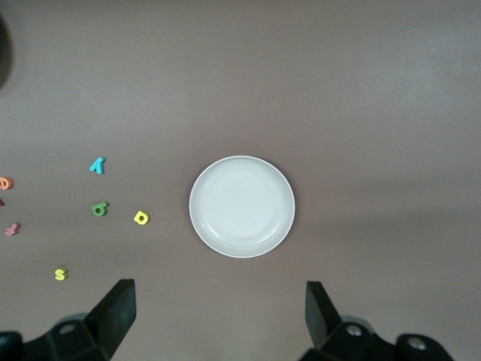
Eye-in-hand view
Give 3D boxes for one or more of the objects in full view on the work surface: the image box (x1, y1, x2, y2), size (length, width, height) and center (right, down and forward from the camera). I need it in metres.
1. white plate: [189, 156, 295, 258], [0.194, 0.192, 0.017], [0.003, 0.051, 0.561] m

